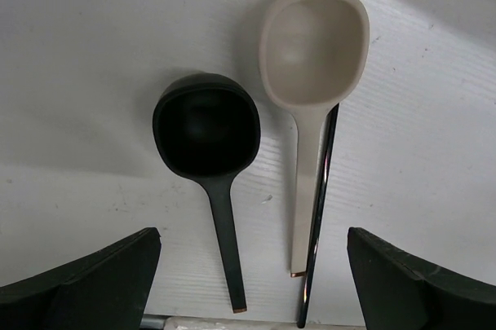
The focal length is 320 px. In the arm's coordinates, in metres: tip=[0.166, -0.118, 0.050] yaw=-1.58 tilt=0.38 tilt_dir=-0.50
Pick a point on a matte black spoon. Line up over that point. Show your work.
Matte black spoon: at (205, 122)
Going straight down, the gripper lands at: (239, 189)
Gap right in the picture ~ -0.015 m
Gap up in the picture ~ 0.047 m
Picture right, in the arm's axes = (cos(yaw), sin(yaw)) = (cos(-1.58), sin(-1.58)) = (-0.009, -1.000)
Picture up, in the arm's axes = (-sin(yaw), cos(yaw)) = (1.000, -0.009)
Move = gap right * picture right + gap up * picture up = -0.015 * (-0.009, -1.000) + 0.047 * (1.000, -0.009) = (0.047, 0.015) m
Target = tip + move = (0.166, -0.118) + (0.047, 0.015) = (0.213, -0.103) m
Distance to move = sqrt(0.047**2 + 0.015**2) = 0.049 m
Lined up already (within 0.02 m)? 0.049 >= 0.02, so no
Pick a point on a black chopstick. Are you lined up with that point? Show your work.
Black chopstick: at (312, 248)
Going straight down, the gripper lands at: (239, 189)
Gap right in the picture ~ 0.049 m
Gap up in the picture ~ -0.054 m
Picture right, in the arm's axes = (cos(yaw), sin(yaw)) = (cos(-1.58), sin(-1.58)) = (-0.009, -1.000)
Picture up, in the arm's axes = (-sin(yaw), cos(yaw)) = (1.000, -0.009)
Move = gap right * picture right + gap up * picture up = 0.049 * (-0.009, -1.000) + (-0.054) * (1.000, -0.009) = (-0.054, -0.049) m
Target = tip + move = (0.166, -0.118) + (-0.054, -0.049) = (0.112, -0.167) m
Distance to move = sqrt((-0.054)**2 + (-0.049)**2) = 0.073 m
Lined up (within 0.02 m)? 0.073 >= 0.02, so no
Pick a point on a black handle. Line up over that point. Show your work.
Black handle: at (218, 189)
Going straight down, the gripper lands at: (239, 189)
Gap right in the picture ~ -0.012 m
Gap up in the picture ~ 0.015 m
Picture right, in the arm's axes = (cos(yaw), sin(yaw)) = (cos(-1.58), sin(-1.58)) = (-0.009, -1.000)
Picture up, in the arm's axes = (-sin(yaw), cos(yaw)) = (1.000, -0.009)
Move = gap right * picture right + gap up * picture up = -0.012 * (-0.009, -1.000) + 0.015 * (1.000, -0.009) = (0.015, 0.012) m
Target = tip + move = (0.166, -0.118) + (0.015, 0.012) = (0.181, -0.106) m
Distance to move = sqrt(0.015**2 + 0.012**2) = 0.019 m
Lined up already (within 0.02 m)? 0.019 < 0.02, so yes
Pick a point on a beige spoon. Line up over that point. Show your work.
Beige spoon: at (314, 40)
Going straight down, the gripper lands at: (239, 189)
Gap right in the picture ~ 0.035 m
Gap up in the picture ~ 0.078 m
Picture right, in the arm's axes = (cos(yaw), sin(yaw)) = (cos(-1.58), sin(-1.58)) = (-0.009, -1.000)
Picture up, in the arm's axes = (-sin(yaw), cos(yaw)) = (1.000, -0.009)
Move = gap right * picture right + gap up * picture up = 0.035 * (-0.009, -1.000) + 0.078 * (1.000, -0.009) = (0.078, -0.036) m
Target = tip + move = (0.166, -0.118) + (0.078, -0.036) = (0.244, -0.154) m
Distance to move = sqrt(0.078**2 + (-0.036)**2) = 0.086 m
Lined up already (within 0.02 m)? 0.086 >= 0.02, so no
